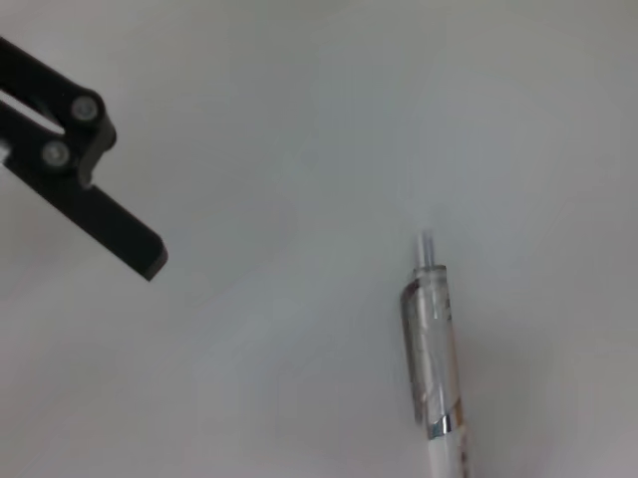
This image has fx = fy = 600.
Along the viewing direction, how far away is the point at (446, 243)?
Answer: From the lens, the point at (446, 243) is about 203 mm away.
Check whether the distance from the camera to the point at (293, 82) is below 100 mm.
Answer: No.
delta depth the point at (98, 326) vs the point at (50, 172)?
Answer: With the point at (50, 172) set to zero depth, the point at (98, 326) sits at 91 mm.
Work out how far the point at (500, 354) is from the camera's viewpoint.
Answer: The distance from the camera to the point at (500, 354) is 196 mm.
